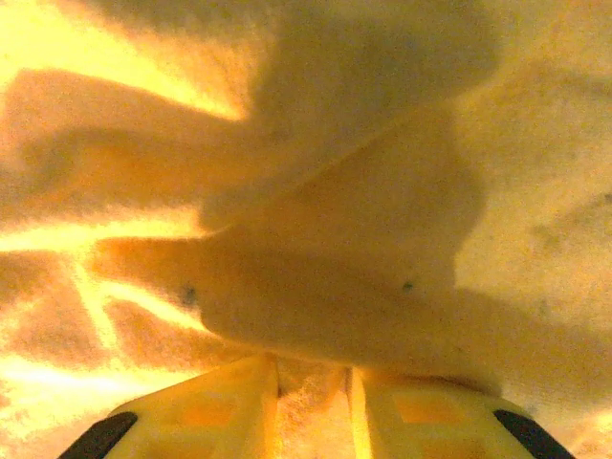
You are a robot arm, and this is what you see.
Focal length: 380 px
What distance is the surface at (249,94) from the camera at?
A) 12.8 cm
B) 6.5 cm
B
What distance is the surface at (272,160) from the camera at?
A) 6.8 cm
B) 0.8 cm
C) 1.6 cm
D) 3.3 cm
A
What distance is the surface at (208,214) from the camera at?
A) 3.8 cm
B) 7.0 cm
B
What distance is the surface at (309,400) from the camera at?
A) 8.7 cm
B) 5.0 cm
A
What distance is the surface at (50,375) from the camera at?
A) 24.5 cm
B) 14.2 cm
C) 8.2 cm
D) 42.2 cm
C
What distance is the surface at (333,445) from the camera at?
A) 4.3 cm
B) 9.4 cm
B
